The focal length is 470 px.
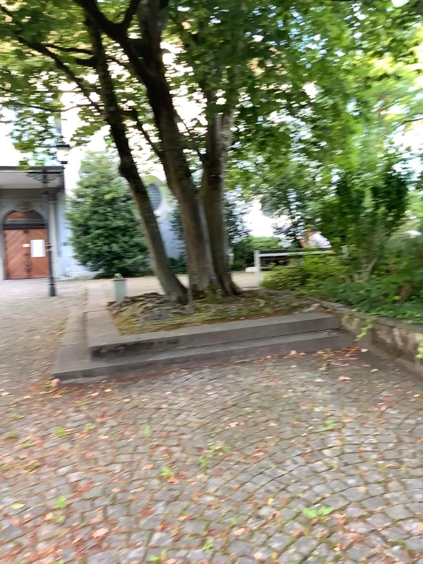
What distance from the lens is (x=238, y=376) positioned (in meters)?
4.25

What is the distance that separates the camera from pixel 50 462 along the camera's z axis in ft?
9.12

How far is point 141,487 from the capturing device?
2.45 meters

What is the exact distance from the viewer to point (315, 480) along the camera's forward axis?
7.79 feet

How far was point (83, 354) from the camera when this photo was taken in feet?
16.0

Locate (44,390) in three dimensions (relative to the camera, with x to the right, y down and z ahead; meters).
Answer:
(-1.47, 1.01, 4.14)

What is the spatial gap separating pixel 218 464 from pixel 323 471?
1.90ft

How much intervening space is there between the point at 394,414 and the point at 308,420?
22.6 inches

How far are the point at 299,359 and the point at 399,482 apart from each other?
230 centimetres

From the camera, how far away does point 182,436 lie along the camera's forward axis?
120 inches

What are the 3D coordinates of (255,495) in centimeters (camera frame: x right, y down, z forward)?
(22, 107, 229)

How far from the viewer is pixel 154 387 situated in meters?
4.09

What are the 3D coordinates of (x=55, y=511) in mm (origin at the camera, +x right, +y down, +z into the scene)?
(-760, 1149, 2287)

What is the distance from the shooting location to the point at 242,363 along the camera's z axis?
15.2 ft

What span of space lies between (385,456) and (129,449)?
1.50 meters

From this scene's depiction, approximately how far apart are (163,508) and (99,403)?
1655mm

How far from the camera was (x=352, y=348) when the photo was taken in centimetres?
477
